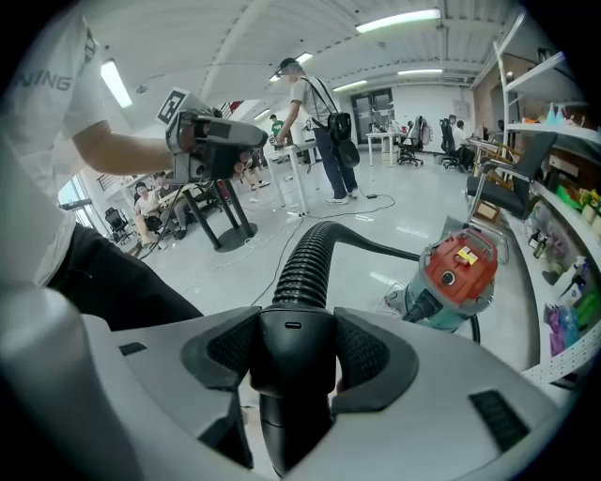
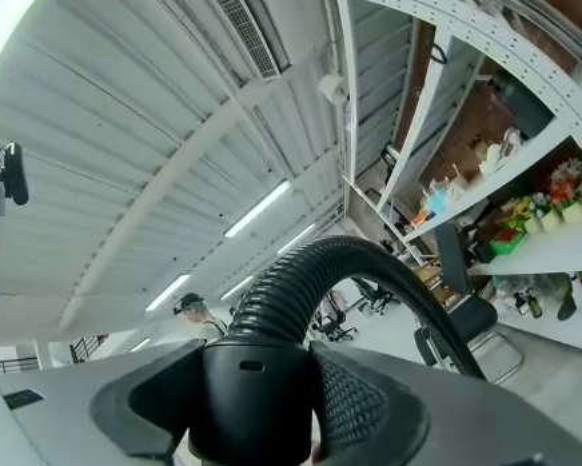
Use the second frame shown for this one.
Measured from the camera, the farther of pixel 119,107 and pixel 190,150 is pixel 190,150.
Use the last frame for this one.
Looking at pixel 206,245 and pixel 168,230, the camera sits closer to pixel 168,230.
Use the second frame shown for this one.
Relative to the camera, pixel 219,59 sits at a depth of 1.33 meters.
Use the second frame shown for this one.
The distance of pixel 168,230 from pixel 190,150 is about 1.39 meters.
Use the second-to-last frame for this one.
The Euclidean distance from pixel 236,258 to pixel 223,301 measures 0.46 meters.
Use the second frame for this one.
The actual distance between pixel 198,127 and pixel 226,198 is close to 1.30 meters.
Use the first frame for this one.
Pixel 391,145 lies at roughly 2.50 meters from the camera.
